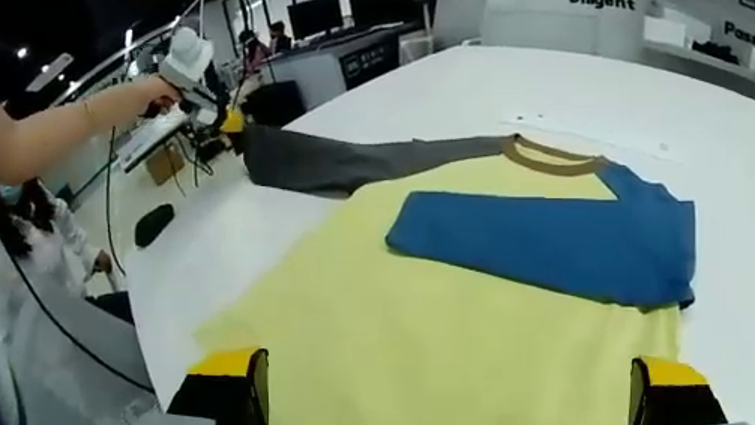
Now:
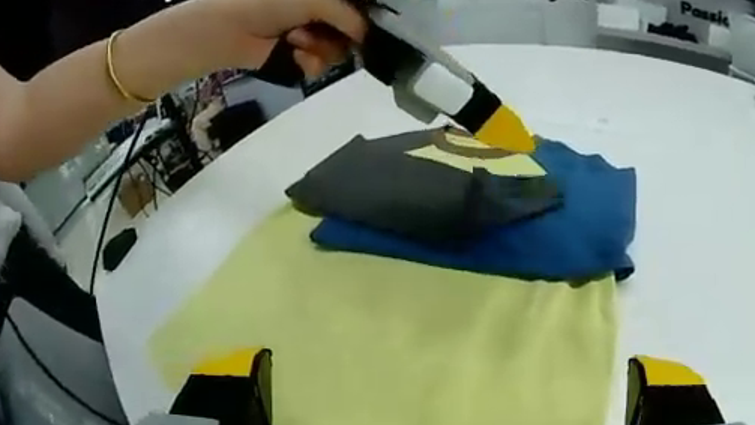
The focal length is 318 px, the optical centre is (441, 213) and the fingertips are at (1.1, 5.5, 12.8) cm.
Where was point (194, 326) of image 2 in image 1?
[248, 318]
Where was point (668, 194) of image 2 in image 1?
[721, 228]
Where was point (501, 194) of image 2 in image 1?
[573, 216]
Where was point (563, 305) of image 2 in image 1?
[633, 330]
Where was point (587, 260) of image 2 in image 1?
[655, 289]
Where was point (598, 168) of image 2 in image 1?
[661, 198]
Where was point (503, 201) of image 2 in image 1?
[576, 223]
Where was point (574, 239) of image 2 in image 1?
[642, 267]
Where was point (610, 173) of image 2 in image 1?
[672, 204]
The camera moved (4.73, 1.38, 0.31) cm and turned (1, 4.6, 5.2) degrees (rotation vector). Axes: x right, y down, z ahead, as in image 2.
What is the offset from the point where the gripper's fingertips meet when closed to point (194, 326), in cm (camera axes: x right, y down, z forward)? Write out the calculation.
In image 1: (248, 318)
Lens distortion: too large to triangulate
Estimated depth ≈ 21.7 cm
Right of the camera ≈ -23.3 cm
Down from the camera ≈ 10.6 cm
From the fingertips = (right, down, depth) − fingertips = (-23.3, 10.6, 21.7) − (1.1, 5.5, 12.8) = (-24.4, 5.1, 8.9) cm
Between the fingers? no
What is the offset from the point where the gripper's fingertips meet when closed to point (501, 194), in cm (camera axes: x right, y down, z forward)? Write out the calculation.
In image 1: (573, 216)
Lens distortion: too large to triangulate
Estimated depth ≈ 28.8 cm
Right of the camera = (x − centre x) × depth / focal length = (501 − 441) × 28.8 / 318 = 5.4 cm
Down from the camera = (y − centre y) × depth / focal length = (194 − 213) × 28.8 / 318 = -1.7 cm
From the fingertips = (right, down, depth) − fingertips = (5.4, -1.7, 28.8) − (1.1, 5.5, 12.8) = (4.3, -7.2, 16.0) cm
Between the fingers? no
